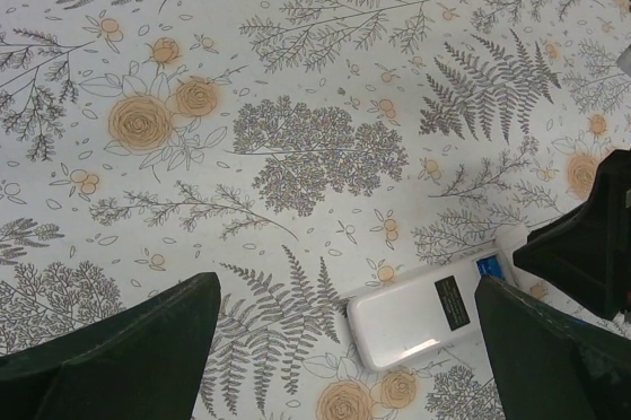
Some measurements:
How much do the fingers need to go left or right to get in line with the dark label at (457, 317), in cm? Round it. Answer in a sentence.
Measured left/right from the fingertips, the dark label at (457, 317) sits 8 cm to the right.
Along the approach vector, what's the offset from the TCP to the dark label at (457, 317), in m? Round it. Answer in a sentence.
Projected onto the approach axis, the distance from the fingertips to the dark label at (457, 317) comes to 0.07 m.
